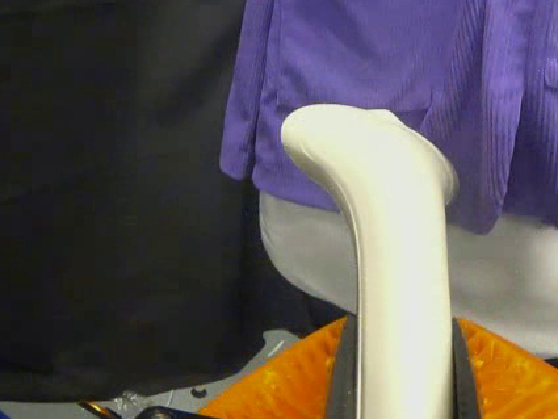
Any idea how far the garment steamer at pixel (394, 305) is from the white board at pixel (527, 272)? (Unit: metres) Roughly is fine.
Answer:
0.19 meters or so.
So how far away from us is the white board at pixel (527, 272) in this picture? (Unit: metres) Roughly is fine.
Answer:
The camera is 0.25 meters from the white board at pixel (527, 272).
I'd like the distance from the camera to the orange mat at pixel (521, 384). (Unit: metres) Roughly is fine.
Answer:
I'd say 0.09 meters.
